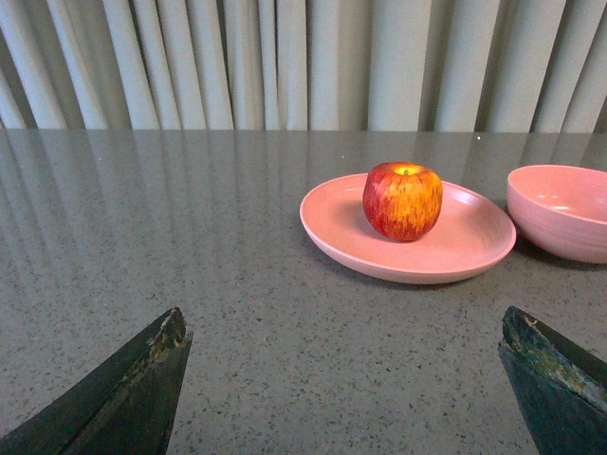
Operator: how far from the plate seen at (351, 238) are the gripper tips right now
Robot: 25.9 centimeters
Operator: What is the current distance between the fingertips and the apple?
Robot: 23.4 centimeters
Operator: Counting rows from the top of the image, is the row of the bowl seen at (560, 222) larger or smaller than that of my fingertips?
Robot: Smaller
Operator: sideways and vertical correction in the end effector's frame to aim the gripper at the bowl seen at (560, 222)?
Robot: Right by 19.5 centimeters, down by 7.2 centimeters
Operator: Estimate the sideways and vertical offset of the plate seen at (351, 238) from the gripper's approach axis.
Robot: Right by 3.7 centimeters, down by 11.4 centimeters
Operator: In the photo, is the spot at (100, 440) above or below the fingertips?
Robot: Below
